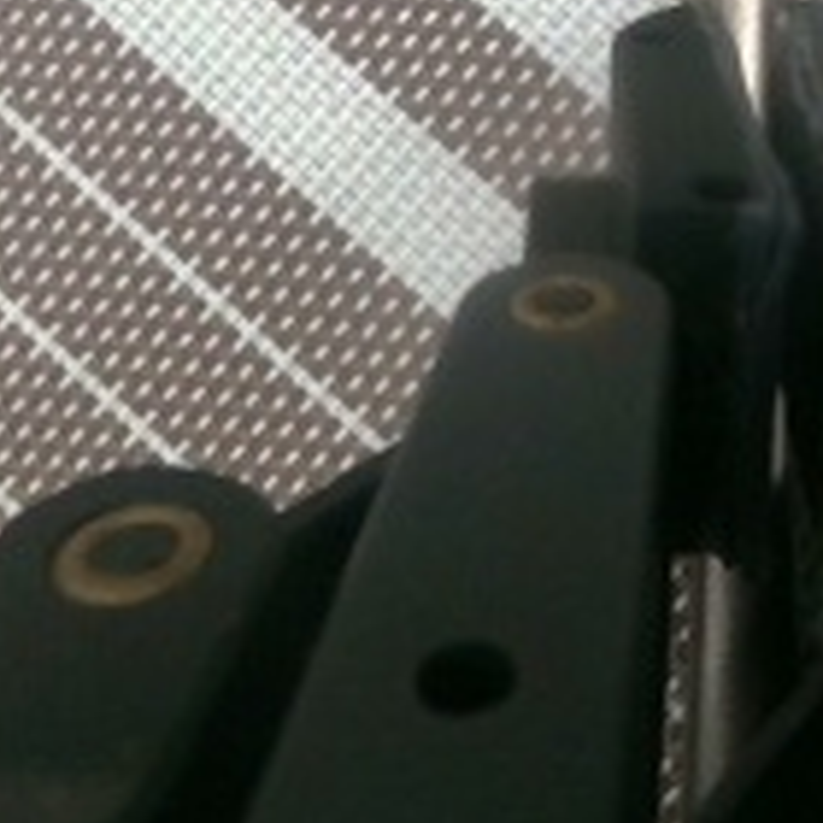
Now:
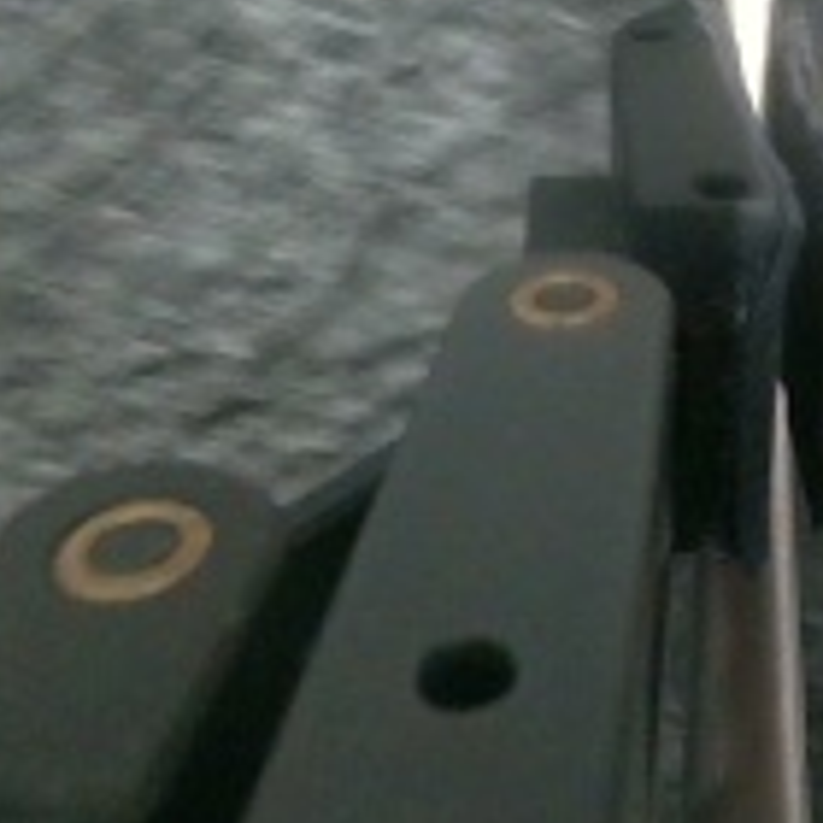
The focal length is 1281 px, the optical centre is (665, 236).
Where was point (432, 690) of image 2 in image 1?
on the gripper
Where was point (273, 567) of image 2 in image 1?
on the gripper
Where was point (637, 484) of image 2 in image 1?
on the gripper
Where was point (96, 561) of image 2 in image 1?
on the gripper
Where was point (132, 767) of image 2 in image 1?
on the gripper
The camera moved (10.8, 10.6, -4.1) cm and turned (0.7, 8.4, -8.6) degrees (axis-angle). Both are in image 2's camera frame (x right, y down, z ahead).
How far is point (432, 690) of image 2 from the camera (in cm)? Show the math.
Match in image 1: it moves with the camera, so can't triangulate
Depth ≈ 5.5 cm
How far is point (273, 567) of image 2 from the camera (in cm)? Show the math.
Match in image 1: it moves with the camera, so can't triangulate
Depth ≈ 6.4 cm
